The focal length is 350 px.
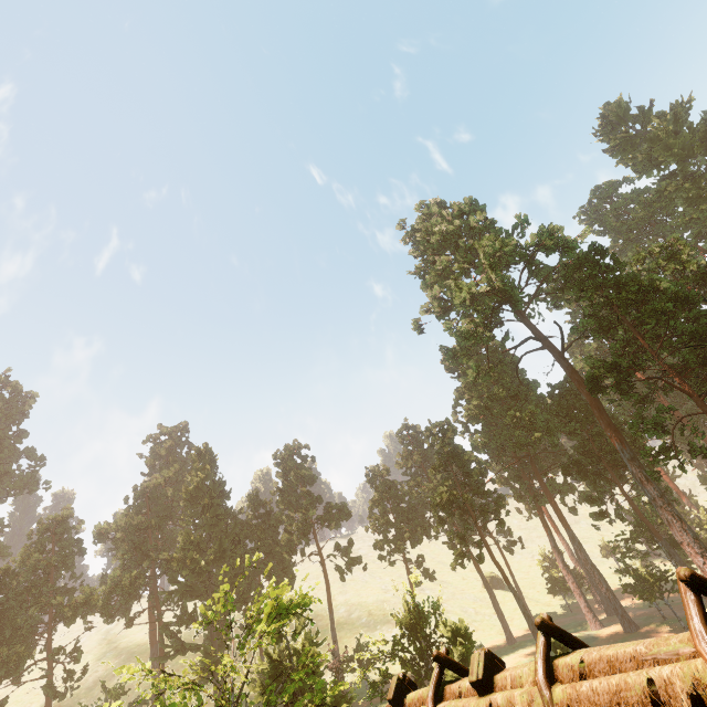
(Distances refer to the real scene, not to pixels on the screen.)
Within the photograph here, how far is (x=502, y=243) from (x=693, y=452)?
2272 cm

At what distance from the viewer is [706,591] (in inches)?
118

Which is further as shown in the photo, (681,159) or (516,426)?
(681,159)

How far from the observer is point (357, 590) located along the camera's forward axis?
7281 cm

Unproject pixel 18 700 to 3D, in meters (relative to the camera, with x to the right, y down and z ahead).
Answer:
(-55.84, 57.86, 58.88)

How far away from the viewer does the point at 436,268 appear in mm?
45281

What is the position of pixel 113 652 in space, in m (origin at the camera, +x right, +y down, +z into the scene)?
(-45.92, 57.11, 67.56)

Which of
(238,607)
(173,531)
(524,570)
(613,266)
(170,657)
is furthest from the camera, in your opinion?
(524,570)

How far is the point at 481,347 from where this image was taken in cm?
5284

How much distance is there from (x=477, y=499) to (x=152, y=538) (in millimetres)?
46596

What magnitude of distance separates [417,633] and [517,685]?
26931 mm

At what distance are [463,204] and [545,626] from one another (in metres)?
45.8

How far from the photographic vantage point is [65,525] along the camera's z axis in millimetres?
46719

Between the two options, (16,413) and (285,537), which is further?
(16,413)

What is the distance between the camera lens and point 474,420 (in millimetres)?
50250

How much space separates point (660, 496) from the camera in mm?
28031

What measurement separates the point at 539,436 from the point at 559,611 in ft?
102

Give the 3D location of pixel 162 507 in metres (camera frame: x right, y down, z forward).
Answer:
(-26.43, 21.37, 49.03)

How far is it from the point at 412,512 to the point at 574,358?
1227 inches

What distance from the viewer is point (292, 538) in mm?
47500

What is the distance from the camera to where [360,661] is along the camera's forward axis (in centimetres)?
3769

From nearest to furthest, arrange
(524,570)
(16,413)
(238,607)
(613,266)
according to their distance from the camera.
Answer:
1. (613,266)
2. (238,607)
3. (16,413)
4. (524,570)
